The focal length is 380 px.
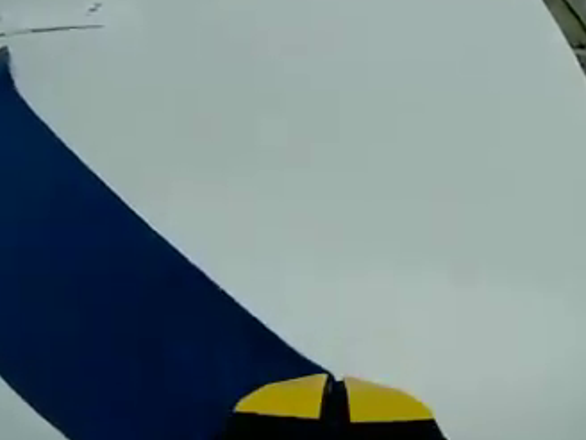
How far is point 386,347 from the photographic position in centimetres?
14.1

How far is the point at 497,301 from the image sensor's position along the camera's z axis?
0.15 m

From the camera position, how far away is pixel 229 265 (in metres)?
0.16

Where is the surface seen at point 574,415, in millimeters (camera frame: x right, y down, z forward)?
(120, 90, 114)

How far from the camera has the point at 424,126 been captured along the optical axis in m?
0.21

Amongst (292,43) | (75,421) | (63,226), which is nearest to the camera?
(75,421)

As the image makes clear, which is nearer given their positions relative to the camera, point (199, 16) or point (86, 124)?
point (86, 124)

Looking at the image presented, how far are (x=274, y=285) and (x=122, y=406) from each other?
0.271 ft

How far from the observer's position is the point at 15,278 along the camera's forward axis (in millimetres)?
154

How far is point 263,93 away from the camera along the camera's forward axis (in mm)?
222

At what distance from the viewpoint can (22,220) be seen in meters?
0.17

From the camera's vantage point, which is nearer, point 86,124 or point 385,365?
point 385,365

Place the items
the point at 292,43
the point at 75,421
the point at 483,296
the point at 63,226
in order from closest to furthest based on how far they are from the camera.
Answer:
the point at 75,421 → the point at 483,296 → the point at 63,226 → the point at 292,43

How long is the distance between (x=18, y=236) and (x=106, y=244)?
6.1 cm

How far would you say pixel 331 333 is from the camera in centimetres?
14.5

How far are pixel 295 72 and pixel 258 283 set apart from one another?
0.478ft

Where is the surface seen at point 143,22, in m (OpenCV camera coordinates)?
(-0.138, -0.173, 0.284)

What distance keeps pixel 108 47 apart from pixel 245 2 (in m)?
0.13

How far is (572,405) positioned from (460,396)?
58 millimetres

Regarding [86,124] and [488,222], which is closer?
[488,222]

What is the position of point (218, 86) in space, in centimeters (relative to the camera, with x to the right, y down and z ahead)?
(-4.9, -8.4, 22.7)

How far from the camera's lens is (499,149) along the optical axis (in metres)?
0.20

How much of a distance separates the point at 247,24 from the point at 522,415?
31.2cm
